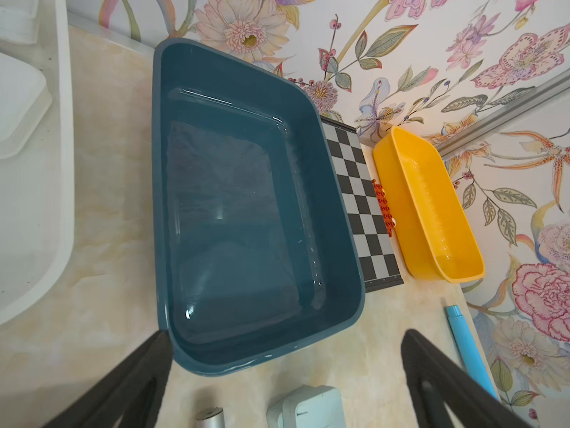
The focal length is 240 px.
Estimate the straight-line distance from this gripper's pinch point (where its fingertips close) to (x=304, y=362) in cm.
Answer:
25.4

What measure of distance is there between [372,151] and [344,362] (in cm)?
44.8

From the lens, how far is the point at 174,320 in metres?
0.244

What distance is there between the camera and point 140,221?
0.265 metres

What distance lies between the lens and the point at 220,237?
30.2cm

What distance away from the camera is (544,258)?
0.547m

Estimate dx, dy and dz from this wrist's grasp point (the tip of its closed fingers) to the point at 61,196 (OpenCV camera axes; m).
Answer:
(-0.164, -0.060, 0.080)

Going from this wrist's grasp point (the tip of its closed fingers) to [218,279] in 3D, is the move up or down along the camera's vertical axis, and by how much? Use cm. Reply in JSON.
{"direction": "down", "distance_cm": 2.3}

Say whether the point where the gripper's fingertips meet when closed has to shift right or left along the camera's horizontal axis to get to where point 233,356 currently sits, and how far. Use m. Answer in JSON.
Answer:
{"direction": "left", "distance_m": 0.047}

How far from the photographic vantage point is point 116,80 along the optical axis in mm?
305

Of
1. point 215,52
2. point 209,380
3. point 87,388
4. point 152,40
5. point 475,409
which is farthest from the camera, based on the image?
point 152,40

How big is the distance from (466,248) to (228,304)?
2.002 feet

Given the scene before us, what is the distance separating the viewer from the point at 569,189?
0.524 m

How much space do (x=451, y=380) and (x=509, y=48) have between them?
25.53 inches

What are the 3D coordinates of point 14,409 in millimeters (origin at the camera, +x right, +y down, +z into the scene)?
(-196, 132, 178)

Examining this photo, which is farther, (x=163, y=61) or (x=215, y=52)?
(x=215, y=52)

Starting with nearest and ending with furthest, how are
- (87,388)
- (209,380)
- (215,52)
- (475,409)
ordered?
(475,409), (87,388), (209,380), (215,52)

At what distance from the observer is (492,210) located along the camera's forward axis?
0.632 meters

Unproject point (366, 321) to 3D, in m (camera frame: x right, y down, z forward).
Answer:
(0.135, 0.165, 0.398)

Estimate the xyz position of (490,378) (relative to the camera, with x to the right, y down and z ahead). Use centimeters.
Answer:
(40.8, 30.5, 47.7)

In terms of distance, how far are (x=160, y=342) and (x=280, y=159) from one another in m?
0.345

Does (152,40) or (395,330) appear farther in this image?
(395,330)

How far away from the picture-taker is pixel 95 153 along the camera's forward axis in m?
0.264

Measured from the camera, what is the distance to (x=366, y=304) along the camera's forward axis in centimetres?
41.2

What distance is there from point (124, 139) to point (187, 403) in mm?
275

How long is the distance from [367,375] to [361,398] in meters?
0.031

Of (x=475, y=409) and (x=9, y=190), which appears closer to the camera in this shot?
(x=475, y=409)
